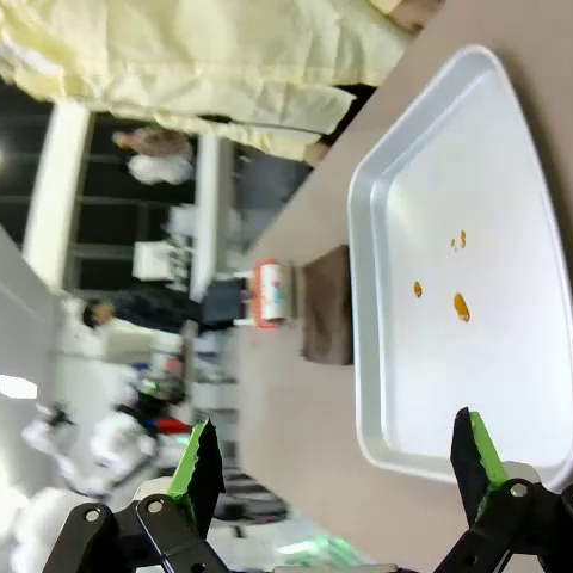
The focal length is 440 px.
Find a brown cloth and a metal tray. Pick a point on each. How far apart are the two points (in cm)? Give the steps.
Brown cloth: pixel (328, 321), depth ≈ 61.7 cm
Metal tray: pixel (453, 217), depth ≈ 37.2 cm
Difference in the image plane ≈ 13.2 cm
Depth difference = 61.7 − 37.2 = 24.5 cm
Distance = √(difference in the image plane² + depth difference²) = √(13.2² + 24.5²) = 27.8 cm
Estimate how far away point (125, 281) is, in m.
5.924
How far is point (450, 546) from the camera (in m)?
0.329
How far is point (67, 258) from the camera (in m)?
5.712
